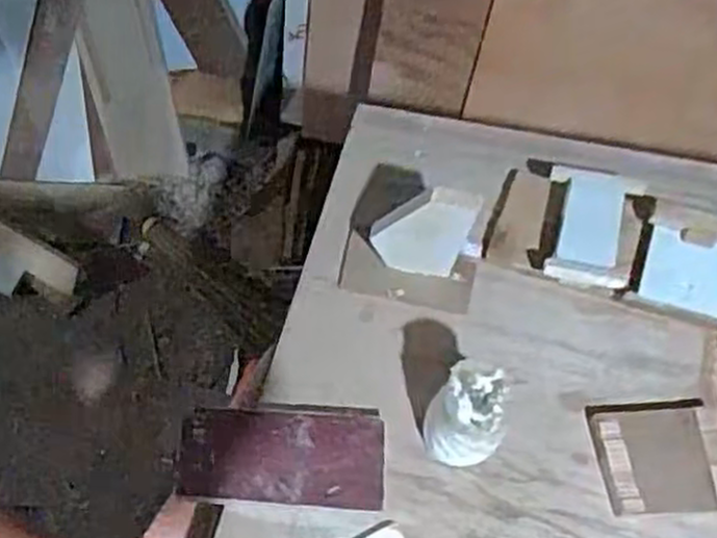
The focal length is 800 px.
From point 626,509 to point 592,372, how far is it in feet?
0.447

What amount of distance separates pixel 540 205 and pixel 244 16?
47.03 inches

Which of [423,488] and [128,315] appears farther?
[128,315]

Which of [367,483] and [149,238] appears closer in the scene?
[367,483]

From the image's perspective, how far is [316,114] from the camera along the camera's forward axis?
179.1 centimetres

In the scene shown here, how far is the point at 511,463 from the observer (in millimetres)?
781

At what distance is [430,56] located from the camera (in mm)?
1422

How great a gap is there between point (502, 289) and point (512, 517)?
227 millimetres

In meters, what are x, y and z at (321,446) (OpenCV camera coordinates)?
(-0.039, 0.168, 0.758)

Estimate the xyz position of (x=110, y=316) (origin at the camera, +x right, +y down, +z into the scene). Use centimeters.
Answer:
(-54.3, 10.3, 167.6)

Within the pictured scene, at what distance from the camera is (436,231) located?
79.5 centimetres

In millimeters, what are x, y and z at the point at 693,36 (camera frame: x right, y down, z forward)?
(468, -337, 1373)

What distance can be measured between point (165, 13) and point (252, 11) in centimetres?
19.8

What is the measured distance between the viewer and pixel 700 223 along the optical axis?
883 mm

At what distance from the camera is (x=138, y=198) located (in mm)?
1773

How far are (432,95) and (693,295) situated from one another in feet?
2.387

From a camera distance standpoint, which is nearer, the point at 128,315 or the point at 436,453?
the point at 436,453

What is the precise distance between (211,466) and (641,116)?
3.348 feet

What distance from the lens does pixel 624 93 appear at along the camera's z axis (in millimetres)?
1448

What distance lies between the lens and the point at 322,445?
2.490 ft

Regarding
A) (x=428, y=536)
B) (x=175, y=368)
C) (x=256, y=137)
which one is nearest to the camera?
(x=428, y=536)

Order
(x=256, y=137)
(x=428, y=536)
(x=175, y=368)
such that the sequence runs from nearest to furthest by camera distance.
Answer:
(x=428, y=536) → (x=175, y=368) → (x=256, y=137)

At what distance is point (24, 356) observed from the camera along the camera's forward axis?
169.3 cm
